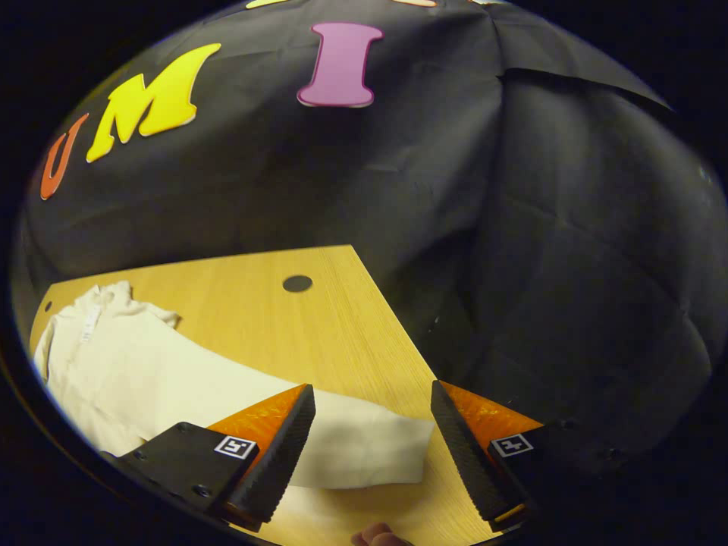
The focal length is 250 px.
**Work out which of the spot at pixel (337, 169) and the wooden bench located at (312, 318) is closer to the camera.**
The wooden bench located at (312, 318)

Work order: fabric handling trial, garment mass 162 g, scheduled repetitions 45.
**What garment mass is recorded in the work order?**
The recorded garment mass is 162 g.

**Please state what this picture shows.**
A cream garment lies on a wooden table beneath a two-jawed gripper, with colourful letters attached to a black cloth behind it.

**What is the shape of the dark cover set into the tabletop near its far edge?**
Round

